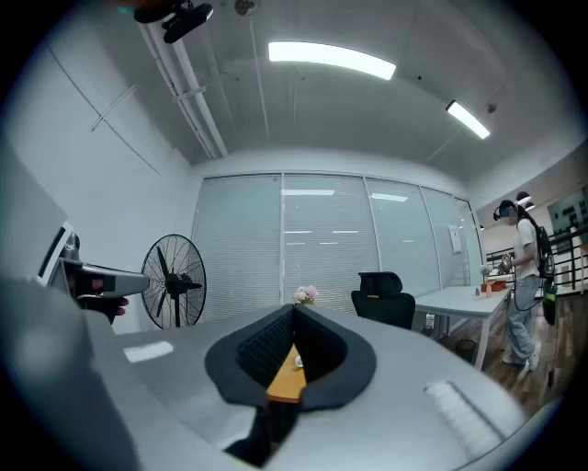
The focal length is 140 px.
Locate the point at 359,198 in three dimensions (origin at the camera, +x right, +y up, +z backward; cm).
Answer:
(87.4, 48.7, -170.1)

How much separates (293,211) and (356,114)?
6.947ft

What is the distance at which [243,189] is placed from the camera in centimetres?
167.6

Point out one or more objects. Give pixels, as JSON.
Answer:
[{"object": "cup", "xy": [299, 362]}]

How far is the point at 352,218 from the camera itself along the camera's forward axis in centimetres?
161.5

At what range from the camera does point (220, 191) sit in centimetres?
166.0

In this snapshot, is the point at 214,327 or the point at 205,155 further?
the point at 205,155

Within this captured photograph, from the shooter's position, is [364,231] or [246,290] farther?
[364,231]

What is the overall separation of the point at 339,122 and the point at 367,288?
2.66m

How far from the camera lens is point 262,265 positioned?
1439 millimetres

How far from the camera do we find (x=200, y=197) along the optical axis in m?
1.63

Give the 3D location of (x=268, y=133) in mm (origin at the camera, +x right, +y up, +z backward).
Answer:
(-385, 1590, -1888)

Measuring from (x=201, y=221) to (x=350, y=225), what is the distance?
71.76 inches

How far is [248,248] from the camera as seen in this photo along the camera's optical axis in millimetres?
1481

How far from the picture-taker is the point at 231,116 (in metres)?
1.75

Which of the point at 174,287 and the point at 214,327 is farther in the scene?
the point at 174,287

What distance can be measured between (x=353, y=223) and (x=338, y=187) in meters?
0.52

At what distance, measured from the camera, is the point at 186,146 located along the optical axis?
163.9 centimetres
